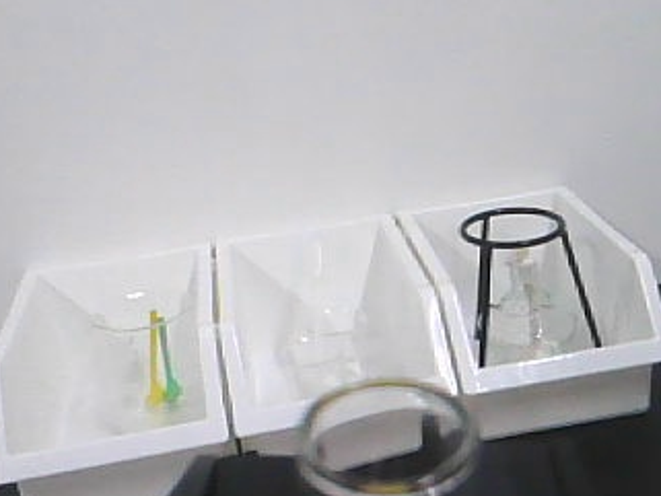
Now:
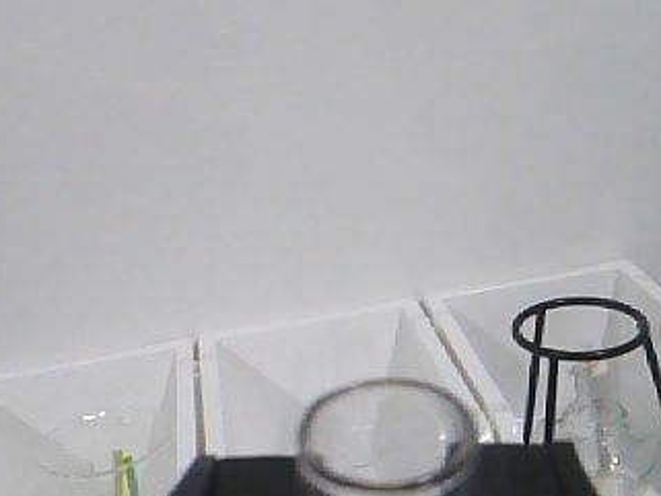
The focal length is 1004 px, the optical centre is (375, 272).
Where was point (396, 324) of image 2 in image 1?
[374, 234]
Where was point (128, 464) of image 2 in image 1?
[161, 322]
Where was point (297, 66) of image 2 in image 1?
[294, 22]
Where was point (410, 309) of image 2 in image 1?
[386, 223]
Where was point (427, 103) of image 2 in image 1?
[398, 54]
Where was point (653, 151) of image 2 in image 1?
[584, 96]
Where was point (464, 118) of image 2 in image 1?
[428, 66]
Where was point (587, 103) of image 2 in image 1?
[529, 56]
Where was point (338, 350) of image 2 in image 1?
[327, 255]
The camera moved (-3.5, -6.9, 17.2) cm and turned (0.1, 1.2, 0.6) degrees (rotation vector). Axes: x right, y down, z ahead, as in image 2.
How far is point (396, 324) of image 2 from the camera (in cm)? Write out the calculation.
Match in image 1: (374, 234)
Lens distortion: small
Corrected for the turn = (374, 234) rotated by (-0.1, -1.2, -0.6) degrees = (353, 236)
Parallax in y = 236 - 324 = -88 px
Pixels from centre = 236 - 272 = -36 px
Depth = (focal length × move down - pixels from centre × move ahead) / parallax = (1004 × (-6.9) - (-36) × 17.2) / (-88) = (-6927.6 - (-619.2)) / (-88) = -6308.4 / (-88) = 71.7 cm
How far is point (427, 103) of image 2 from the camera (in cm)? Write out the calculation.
Match in image 1: (398, 54)
Lens distortion: small
Corrected for the turn = (398, 54) rotated by (-0.1, -1.2, -0.6) degrees = (375, 56)
Parallax in x = 375 - 427 = -52 px
Pixels from centre = 375 - 375 = 0 px
Depth = (focal length × move right - pixels from centre × move ahead) / parallax = (1004 × (-3.5) - 0 × 17.2) / (-52) = (-3514 - 0) / (-52) = -3514 / (-52) = 67.6 cm
